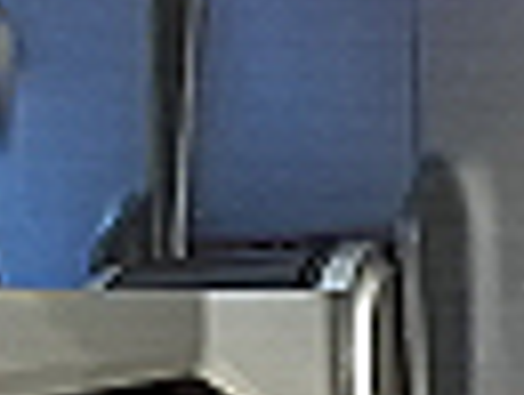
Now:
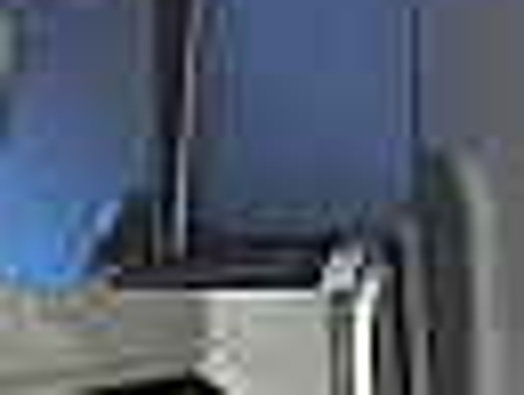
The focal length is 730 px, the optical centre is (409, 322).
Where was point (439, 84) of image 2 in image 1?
[438, 84]
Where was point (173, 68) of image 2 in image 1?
[173, 68]
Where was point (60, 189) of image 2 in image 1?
[60, 189]
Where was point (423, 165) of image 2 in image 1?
[422, 166]
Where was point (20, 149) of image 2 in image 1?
[19, 148]
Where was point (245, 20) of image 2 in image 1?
[245, 19]
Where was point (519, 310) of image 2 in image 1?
[518, 310]
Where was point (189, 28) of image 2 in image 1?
[188, 28]
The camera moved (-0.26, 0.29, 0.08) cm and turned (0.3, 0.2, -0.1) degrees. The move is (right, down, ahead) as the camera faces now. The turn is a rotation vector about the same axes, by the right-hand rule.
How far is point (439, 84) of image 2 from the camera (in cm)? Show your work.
In image 1: (438, 84)
Lens distortion: small
With the camera's turn undone = (438, 84) rotated by (-0.3, -0.2, 0.1) degrees = (436, 88)
Disparity in y = 88 - 84 = 4 px, too small to triangulate
Depth ≈ 49.6 cm
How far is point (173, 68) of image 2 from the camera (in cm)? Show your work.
In image 1: (173, 68)
Lens distortion: small
With the camera's turn undone = (173, 68) rotated by (-0.3, -0.2, 0.1) degrees = (171, 72)
Disparity in y = 72 - 68 = 4 px, too small to triangulate
Depth ≈ 57.7 cm
